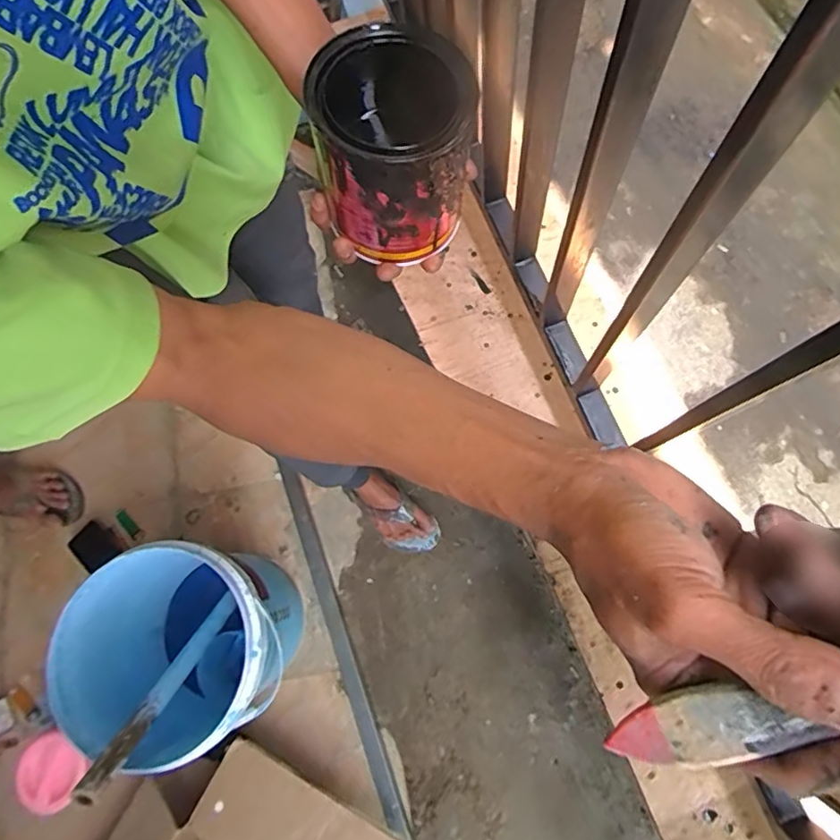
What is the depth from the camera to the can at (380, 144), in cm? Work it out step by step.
Edges: (387, 21), (387, 264)
True size across the line of sight: about 16.6 cm
Size in pixels = 264 - 21 = 243 px
Focal length: about 570 px
Distance from the camera = focal length * true size / size in pixels = 570 * 16.6 / 243 = 38.9 cm
